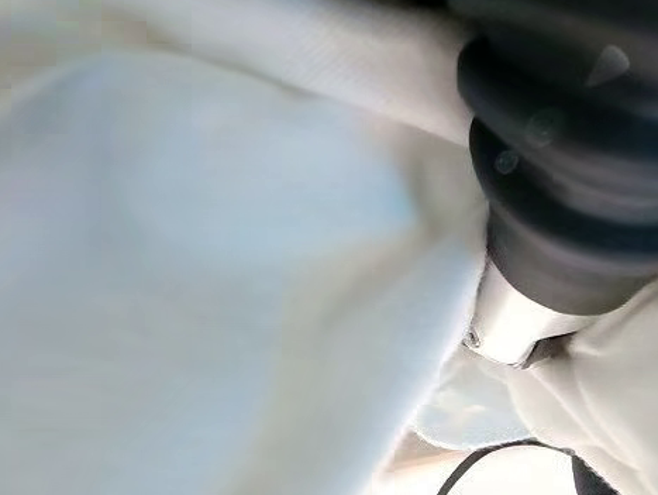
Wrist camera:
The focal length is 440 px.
The surface at (144, 234) sits 9.7 cm from the camera.
Of the surface at (600, 250) and the surface at (13, 181), the more distant from the viewpoint is the surface at (13, 181).
In camera coordinates, the surface at (85, 112) has a depth of 9.7 cm.
The z-distance from the camera to the surface at (616, 299) is 7.2 cm.
